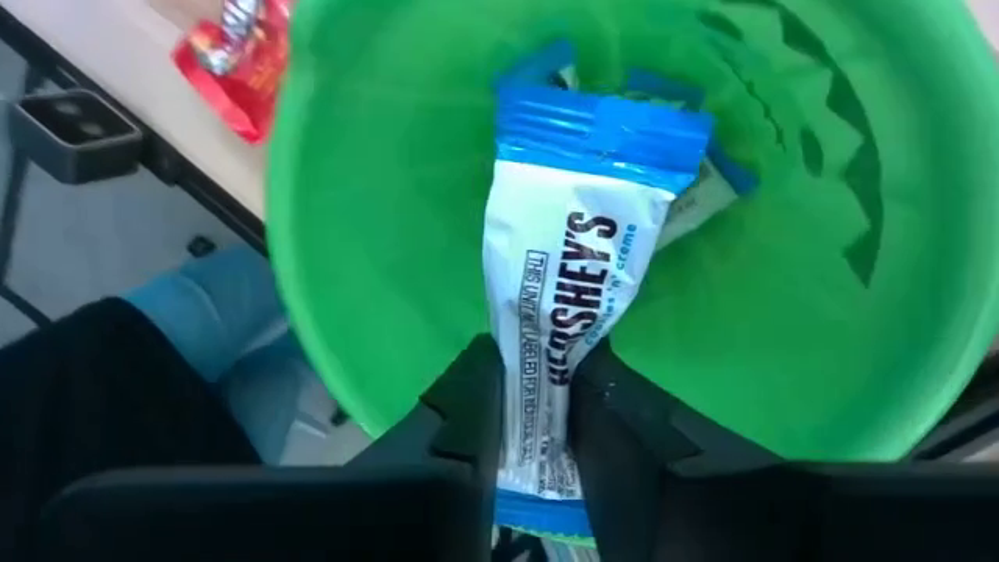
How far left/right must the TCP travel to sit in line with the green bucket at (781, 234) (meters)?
right: 0.081
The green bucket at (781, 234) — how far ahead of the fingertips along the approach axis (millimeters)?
62
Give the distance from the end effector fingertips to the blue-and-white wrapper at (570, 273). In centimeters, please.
3.1
